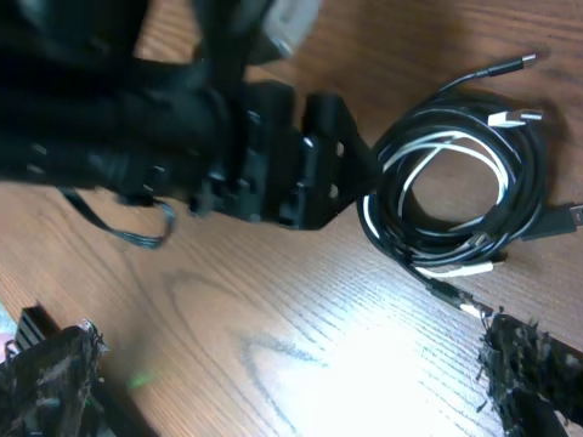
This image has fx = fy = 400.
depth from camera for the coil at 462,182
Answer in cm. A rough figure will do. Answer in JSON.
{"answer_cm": 26}
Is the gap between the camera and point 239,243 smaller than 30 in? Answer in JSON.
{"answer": true}
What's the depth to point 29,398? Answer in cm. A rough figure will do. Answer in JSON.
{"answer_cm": 7}
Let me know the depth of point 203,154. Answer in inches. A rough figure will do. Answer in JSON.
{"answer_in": 7}
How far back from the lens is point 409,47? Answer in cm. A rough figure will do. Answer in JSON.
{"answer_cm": 29}
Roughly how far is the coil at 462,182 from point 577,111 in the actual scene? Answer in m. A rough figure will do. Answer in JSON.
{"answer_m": 0.07}
